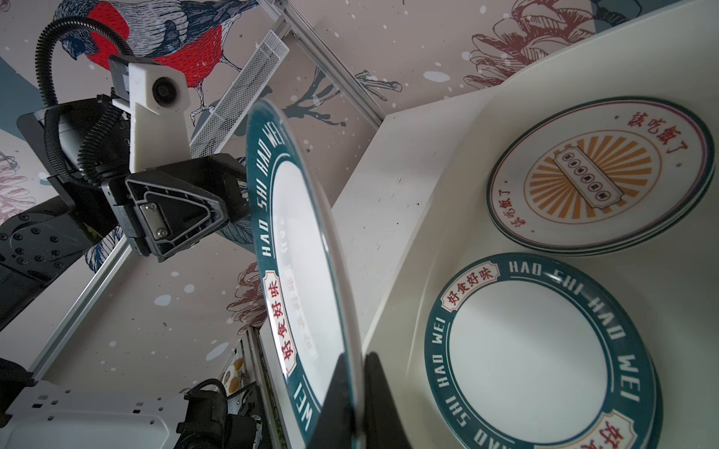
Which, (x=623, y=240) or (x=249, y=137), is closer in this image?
(x=249, y=137)

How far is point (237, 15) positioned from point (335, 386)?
79.4 centimetres

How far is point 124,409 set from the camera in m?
0.36

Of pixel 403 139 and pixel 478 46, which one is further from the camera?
pixel 403 139

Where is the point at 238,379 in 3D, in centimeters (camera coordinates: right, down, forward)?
(-28.1, 34.8, 59.5)

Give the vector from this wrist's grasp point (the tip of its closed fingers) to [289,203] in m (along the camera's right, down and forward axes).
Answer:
(-0.045, -0.062, 0.070)

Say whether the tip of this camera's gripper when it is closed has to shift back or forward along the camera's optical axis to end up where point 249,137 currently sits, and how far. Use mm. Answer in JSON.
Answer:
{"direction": "forward", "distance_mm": 64}

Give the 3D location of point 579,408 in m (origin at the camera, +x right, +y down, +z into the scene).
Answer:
(0.174, 0.137, 0.198)

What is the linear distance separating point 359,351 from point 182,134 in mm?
247

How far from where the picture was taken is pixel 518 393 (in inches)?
9.31

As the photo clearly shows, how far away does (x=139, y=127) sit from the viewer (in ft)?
0.66

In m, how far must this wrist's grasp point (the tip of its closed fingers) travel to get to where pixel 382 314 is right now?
0.21

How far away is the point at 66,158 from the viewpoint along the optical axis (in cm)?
23.9

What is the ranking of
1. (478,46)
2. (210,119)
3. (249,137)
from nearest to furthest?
(249,137) < (478,46) < (210,119)

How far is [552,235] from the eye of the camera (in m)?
0.27

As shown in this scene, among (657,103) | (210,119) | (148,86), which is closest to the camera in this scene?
(148,86)

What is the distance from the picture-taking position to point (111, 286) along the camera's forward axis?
1.923 ft

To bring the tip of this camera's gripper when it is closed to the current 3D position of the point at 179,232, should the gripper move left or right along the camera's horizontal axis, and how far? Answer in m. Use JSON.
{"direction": "left", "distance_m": 0.150}

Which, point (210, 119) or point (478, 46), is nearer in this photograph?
point (478, 46)

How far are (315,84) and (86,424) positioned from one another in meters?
0.77

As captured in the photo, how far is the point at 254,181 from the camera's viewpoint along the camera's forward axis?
0.19m

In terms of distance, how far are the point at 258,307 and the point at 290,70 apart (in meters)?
0.65

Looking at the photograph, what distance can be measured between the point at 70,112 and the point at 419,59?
0.57 meters

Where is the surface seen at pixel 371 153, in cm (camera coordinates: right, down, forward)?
(4.1, -18.5, 73.0)

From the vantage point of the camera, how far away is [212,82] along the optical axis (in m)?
0.61

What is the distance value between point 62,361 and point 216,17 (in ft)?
2.67

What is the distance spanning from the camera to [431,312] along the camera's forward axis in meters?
0.31
